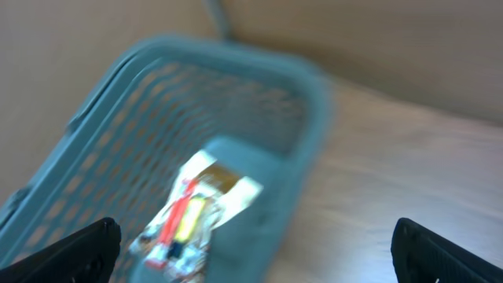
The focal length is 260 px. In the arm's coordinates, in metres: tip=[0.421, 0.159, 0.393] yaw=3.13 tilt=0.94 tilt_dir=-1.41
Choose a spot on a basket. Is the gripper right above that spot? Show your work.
Basket: at (191, 94)
Where the gripper would land: (303, 260)
Offset right in the picture ≈ -0.158 m
Offset up in the picture ≈ 0.251 m
Picture right, in the arm's axes = (cos(yaw), sin(yaw)) = (cos(3.13), sin(3.13)) = (-1.000, 0.012)
Picture up, in the arm's axes = (-sin(yaw), cos(yaw)) = (-0.012, -1.000)
Move = offset right × picture right + offset up × picture up = -0.158 × (-1.000, 0.012) + 0.251 × (-0.012, -1.000) = (0.155, -0.253) m
New position = tip + move = (0.421, 0.159) + (0.155, -0.253) = (0.576, -0.094) m
Length of the move = √(0.155² + (-0.253)²) = 0.297 m
Lined up (within 0.02 m)? 0.297 ≥ 0.02, so no
